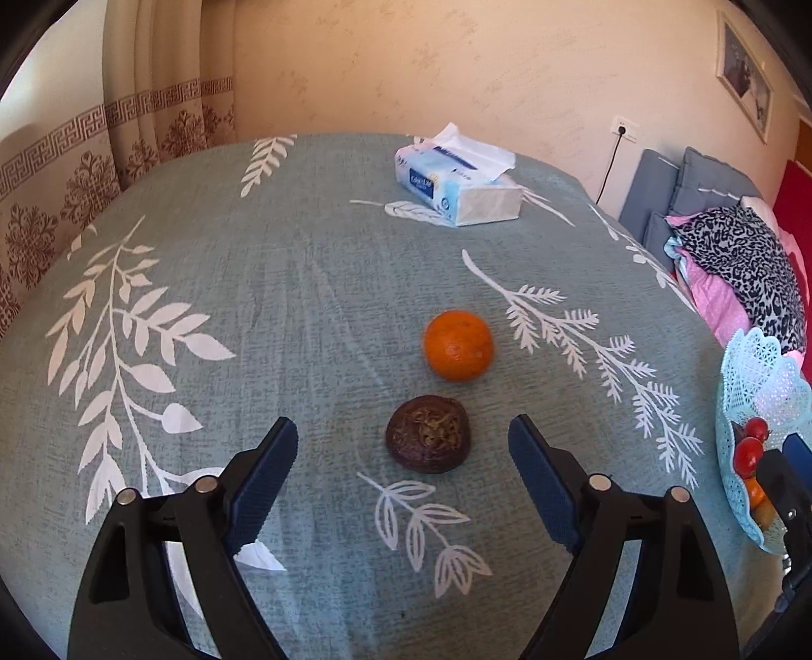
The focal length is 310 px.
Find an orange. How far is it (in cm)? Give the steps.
Pixel: (458, 345)
Opposite edges: (448, 310), (468, 381)
Apparent size = √((468 - 448)² + (381 - 310)²) = 74 px
True size ≈ 4.0 cm
Distance from the camera = focal length · true size / apparent size = 310 · 4.0 / 74 = 16.8 cm
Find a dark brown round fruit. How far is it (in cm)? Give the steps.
Pixel: (429, 433)
Opposite edges: (385, 434), (471, 434)
Apparent size = 471 - 385 = 86 px
True size ≈ 4.0 cm
Distance from the camera = focal length · true size / apparent size = 310 · 4.0 / 86 = 14.4 cm
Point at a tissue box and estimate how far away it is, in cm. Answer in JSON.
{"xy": [457, 186], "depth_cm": 25.9}
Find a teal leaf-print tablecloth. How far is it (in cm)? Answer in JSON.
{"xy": [254, 330], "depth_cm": 18.2}
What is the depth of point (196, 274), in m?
0.208
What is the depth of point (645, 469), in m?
0.141
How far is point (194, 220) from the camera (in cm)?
26.0
